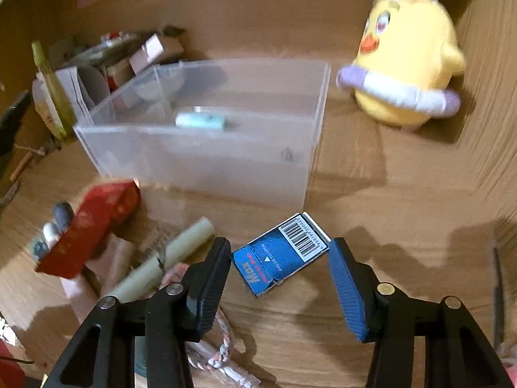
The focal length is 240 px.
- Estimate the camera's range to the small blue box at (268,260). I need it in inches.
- 4.7 inches
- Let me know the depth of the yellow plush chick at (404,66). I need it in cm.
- 19.5 centimetres
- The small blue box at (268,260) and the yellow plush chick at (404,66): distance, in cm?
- 22.3 centimetres
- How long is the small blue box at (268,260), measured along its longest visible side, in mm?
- 49 millimetres
